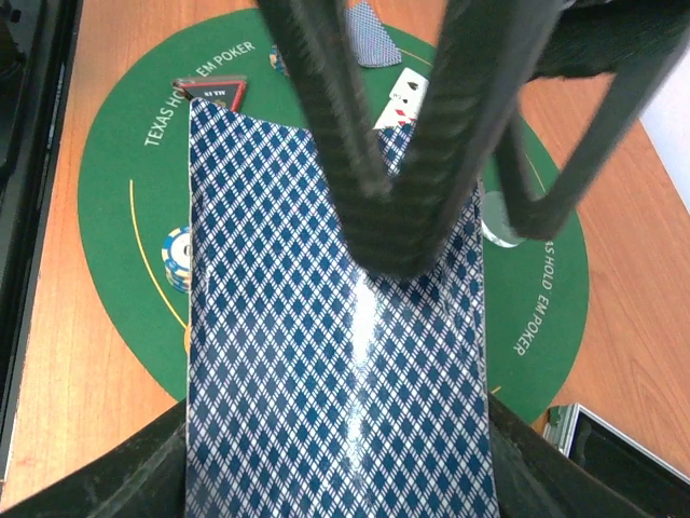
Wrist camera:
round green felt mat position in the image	x=129, y=216
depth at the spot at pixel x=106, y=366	10.7 inches
